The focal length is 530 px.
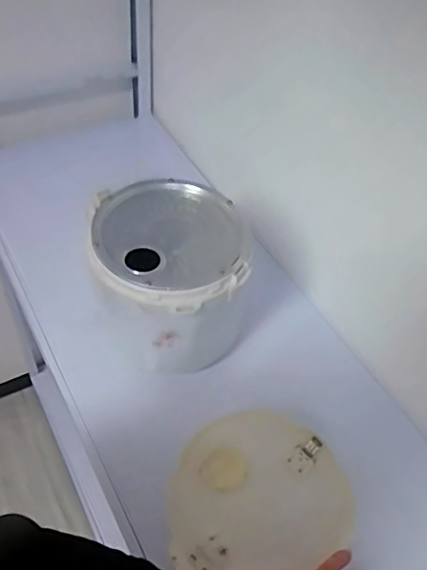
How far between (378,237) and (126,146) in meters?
0.749

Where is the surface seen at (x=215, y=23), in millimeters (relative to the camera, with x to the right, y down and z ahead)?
(3, -496, 1053)

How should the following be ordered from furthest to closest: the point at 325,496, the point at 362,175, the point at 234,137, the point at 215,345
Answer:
1. the point at 362,175
2. the point at 234,137
3. the point at 215,345
4. the point at 325,496

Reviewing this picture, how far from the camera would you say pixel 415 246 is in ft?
4.949

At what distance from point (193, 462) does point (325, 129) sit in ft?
3.260

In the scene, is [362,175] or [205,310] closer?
[205,310]

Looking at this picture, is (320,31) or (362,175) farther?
(362,175)

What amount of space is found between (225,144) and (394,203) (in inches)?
19.51

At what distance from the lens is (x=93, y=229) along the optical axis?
25.58 inches

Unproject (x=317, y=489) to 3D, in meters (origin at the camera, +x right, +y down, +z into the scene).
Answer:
(0.122, 0.240, 0.617)

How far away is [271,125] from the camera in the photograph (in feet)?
4.307

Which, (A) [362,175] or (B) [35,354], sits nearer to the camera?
(A) [362,175]

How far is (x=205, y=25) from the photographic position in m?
1.043

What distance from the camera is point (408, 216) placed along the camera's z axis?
1490 mm

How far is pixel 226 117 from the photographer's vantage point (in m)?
1.273

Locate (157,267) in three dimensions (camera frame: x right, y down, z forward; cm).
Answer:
(-6.6, -2.0, 62.6)

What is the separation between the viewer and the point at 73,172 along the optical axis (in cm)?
125.6

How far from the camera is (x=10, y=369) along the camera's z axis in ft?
5.633

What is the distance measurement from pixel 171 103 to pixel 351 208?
0.588 metres

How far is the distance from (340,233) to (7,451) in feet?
4.494

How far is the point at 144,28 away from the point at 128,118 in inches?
9.45

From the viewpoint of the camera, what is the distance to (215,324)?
26.00 inches

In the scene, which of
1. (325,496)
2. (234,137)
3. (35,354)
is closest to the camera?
(325,496)
